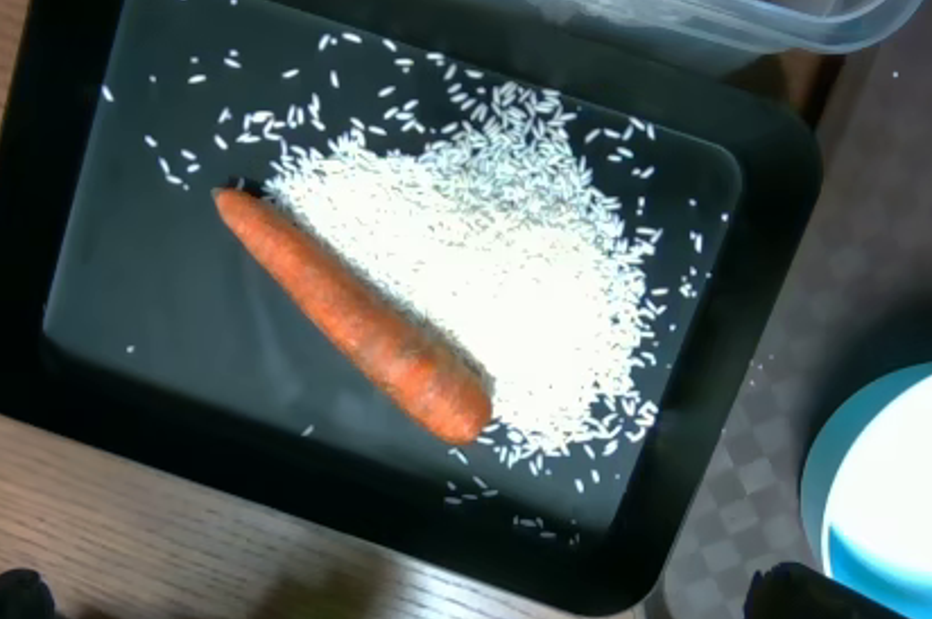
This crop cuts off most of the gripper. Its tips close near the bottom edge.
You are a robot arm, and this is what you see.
[INFO] fingertip-nearest of the black tray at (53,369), the carrot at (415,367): the carrot
